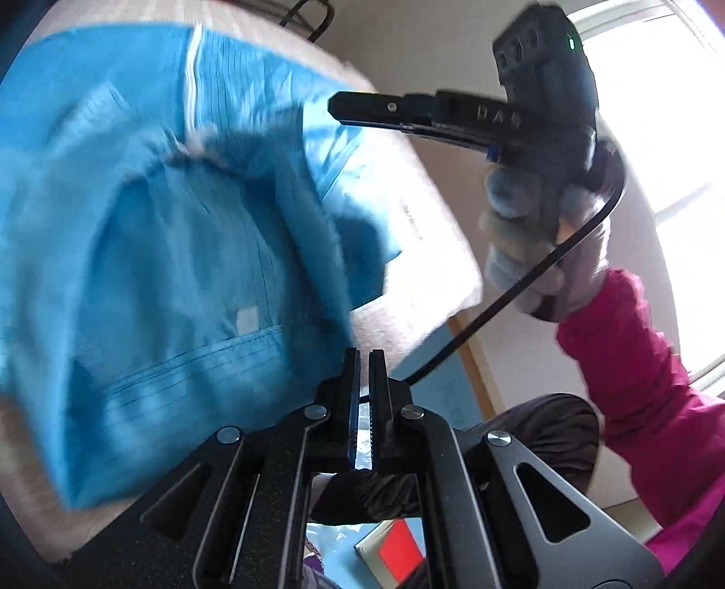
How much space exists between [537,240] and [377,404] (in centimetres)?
10.5

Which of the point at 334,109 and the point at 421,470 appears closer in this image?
the point at 421,470

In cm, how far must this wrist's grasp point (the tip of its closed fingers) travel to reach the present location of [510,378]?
117.9

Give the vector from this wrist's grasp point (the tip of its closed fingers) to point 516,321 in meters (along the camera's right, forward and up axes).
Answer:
(0.610, 0.857, -0.096)

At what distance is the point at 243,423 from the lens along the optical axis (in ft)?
0.341

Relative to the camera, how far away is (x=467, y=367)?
1146mm

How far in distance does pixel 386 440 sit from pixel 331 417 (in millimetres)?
18

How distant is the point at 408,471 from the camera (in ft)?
0.218

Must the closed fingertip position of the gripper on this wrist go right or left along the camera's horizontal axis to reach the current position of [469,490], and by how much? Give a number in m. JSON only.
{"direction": "right", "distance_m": 0.024}

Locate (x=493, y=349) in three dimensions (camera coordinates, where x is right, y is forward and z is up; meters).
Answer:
(0.548, 1.068, -0.257)

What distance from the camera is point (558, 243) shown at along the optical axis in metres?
0.108

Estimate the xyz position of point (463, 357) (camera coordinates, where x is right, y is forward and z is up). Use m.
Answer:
(0.441, 1.149, -0.305)

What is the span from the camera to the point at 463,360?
1.151 m

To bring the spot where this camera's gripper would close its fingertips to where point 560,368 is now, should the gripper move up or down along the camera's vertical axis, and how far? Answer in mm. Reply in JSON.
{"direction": "down", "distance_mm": 297}

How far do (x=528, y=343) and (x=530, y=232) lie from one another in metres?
1.074

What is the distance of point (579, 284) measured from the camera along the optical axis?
0.383 ft

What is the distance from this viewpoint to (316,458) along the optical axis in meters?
0.066

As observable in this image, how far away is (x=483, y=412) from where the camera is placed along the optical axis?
112.6 cm

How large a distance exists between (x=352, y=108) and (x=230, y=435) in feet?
0.432

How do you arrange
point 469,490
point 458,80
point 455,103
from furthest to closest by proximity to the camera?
point 458,80
point 455,103
point 469,490

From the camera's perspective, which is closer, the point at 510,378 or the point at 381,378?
the point at 381,378

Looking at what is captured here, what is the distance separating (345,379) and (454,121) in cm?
10.6

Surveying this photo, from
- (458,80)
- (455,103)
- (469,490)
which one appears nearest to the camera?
(469,490)

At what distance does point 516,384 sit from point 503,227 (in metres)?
1.185

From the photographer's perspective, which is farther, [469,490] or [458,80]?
[458,80]

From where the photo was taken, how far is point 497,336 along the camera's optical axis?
3.430 ft

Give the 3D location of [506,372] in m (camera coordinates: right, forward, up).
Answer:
(0.621, 1.053, -0.366)
